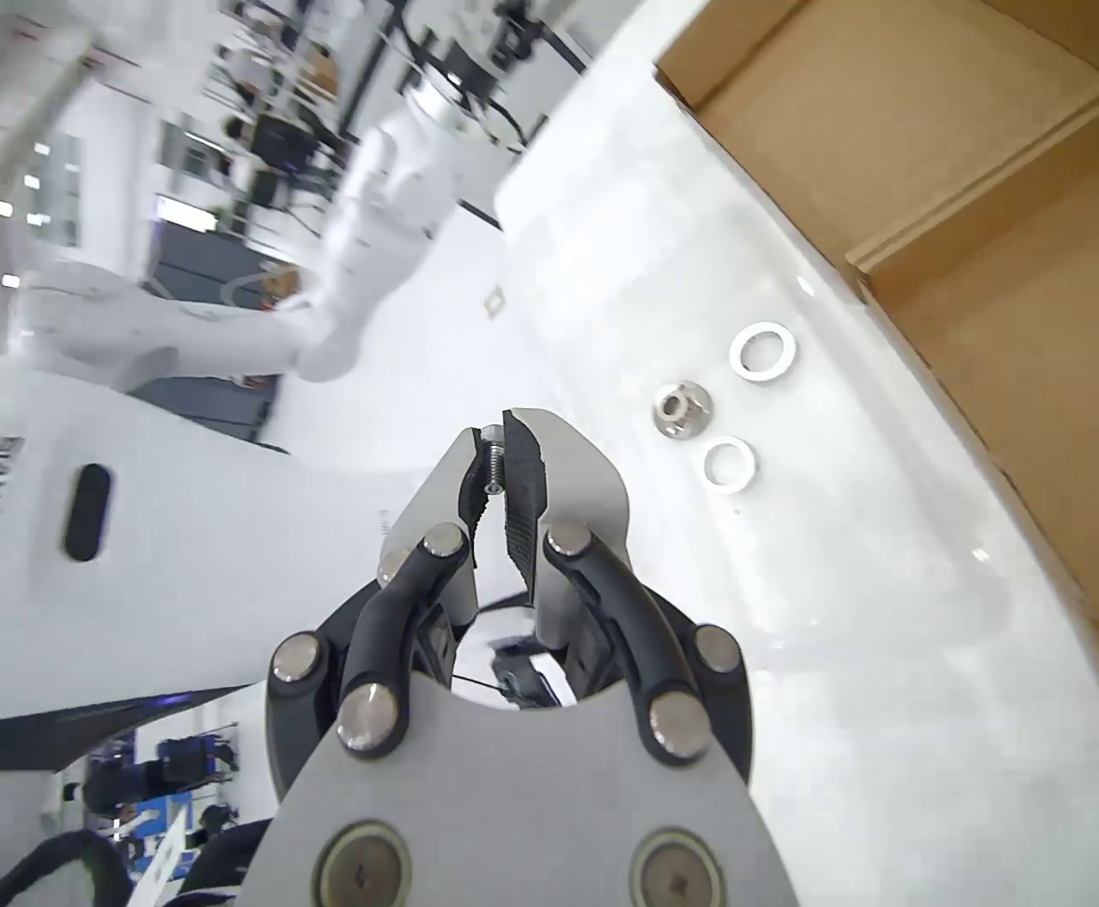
The horizontal direction the pale plastic tray at pixel (x=859, y=600) must move in the image to reach the shiny metal nut is left.
In image terms, the vertical direction the shiny metal nut must move to reach the pale plastic tray at pixel (x=859, y=600) is down.
